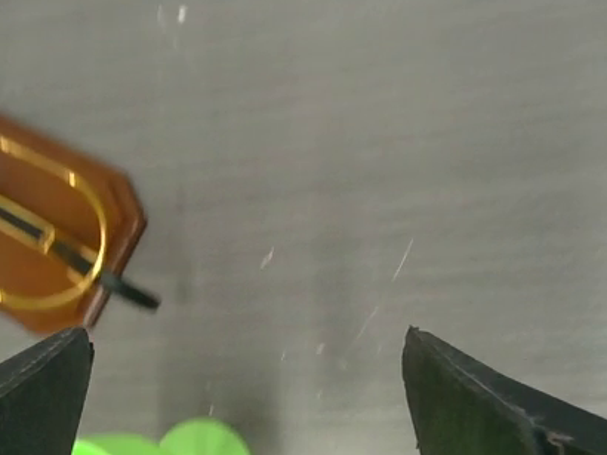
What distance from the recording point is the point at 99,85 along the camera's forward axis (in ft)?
1.521

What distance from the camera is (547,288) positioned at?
36.8 cm

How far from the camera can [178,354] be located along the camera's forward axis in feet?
1.313

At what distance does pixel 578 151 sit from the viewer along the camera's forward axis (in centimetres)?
38.4

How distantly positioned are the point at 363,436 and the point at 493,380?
0.916 feet

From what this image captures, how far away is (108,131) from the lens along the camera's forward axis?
0.452 metres

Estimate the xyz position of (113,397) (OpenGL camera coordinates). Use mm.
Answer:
(-137, -123, -401)

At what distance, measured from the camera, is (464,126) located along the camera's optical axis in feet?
1.315

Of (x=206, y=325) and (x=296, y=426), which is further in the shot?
(x=206, y=325)

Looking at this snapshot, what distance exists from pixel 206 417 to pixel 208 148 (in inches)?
7.61

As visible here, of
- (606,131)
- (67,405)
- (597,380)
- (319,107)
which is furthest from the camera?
(319,107)

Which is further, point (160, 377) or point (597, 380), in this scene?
point (160, 377)

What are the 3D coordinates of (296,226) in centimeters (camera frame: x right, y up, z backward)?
(-0.5, 0.1, -40.7)

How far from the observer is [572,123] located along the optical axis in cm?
38.9

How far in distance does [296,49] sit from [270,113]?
0.169 feet

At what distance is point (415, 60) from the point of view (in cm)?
41.8

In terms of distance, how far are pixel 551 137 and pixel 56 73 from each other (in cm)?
37.8

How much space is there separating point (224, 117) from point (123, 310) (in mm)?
161

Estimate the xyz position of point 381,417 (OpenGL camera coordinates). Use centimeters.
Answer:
(4.9, -12.1, -36.7)

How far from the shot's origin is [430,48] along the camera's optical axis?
418 millimetres

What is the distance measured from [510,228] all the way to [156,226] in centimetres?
24.4

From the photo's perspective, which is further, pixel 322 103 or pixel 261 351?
pixel 322 103

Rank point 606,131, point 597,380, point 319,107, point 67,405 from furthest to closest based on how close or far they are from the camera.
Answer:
point 319,107, point 606,131, point 597,380, point 67,405
